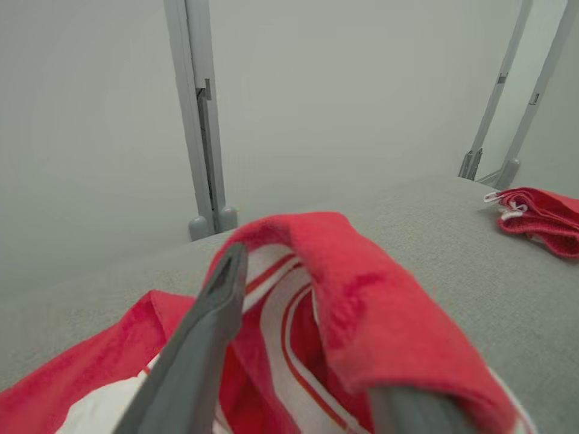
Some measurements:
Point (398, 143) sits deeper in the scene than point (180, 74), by 0.387 m.
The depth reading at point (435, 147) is 1.010 m.
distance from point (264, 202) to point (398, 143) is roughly 0.467 m
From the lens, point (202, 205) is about 0.652 m away.
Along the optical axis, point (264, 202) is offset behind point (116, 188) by 0.217 m.
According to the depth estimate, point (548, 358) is 0.238 m from the camera.
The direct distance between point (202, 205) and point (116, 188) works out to 0.174 m.
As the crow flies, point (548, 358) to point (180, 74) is 0.619 m.
